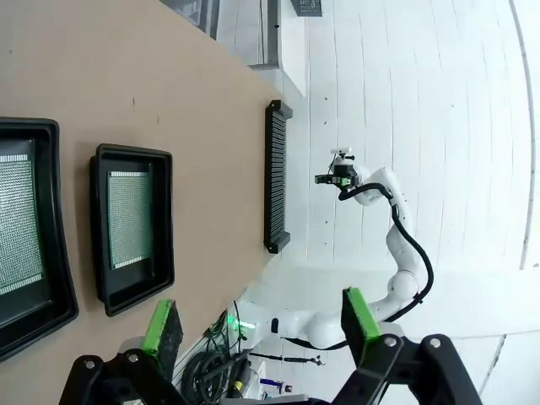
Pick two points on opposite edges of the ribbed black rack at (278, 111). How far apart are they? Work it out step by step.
Physical size ≈ 47.7 cm
Edges: (276, 252), (279, 100)
Size in the image = sqrt((279 - 276)^2 + (252 - 100)^2) = 152 px
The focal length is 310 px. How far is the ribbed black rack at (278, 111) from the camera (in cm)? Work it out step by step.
Depth = focal length * physical size / size in the image = 310 * 47.7 / 152 = 97.3 cm
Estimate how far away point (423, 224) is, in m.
1.908
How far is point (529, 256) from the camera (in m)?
1.677
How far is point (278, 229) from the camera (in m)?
1.037
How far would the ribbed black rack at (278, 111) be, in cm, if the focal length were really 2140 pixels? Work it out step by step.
Depth = focal length * physical size / size in the image = 2140 * 47.7 / 152 = 671.6 cm
